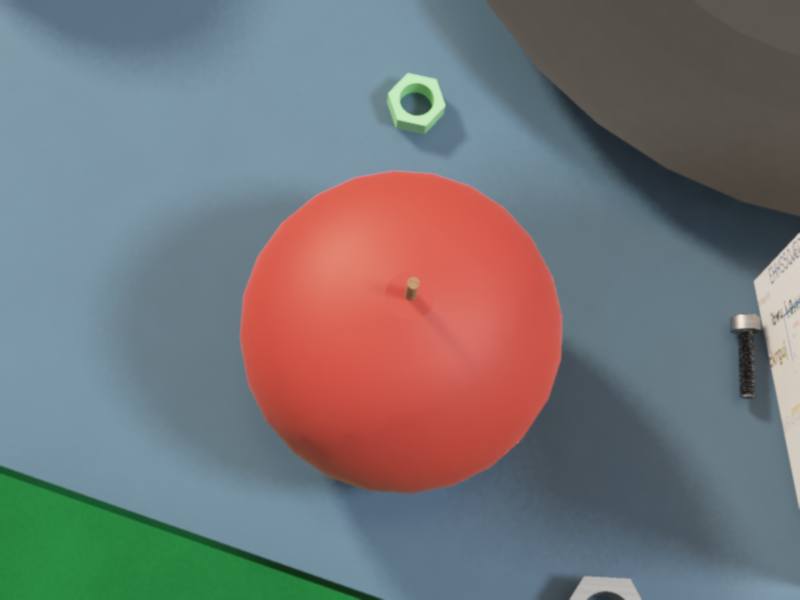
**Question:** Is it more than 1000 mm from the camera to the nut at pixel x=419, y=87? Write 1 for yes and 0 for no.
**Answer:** 0

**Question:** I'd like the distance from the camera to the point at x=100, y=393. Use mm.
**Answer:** ~457 mm

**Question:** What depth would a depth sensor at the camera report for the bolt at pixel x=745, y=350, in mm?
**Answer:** ~463 mm

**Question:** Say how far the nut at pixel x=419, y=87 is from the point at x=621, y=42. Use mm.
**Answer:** ~53 mm

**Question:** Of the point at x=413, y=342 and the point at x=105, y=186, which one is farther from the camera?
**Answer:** The point at x=105, y=186

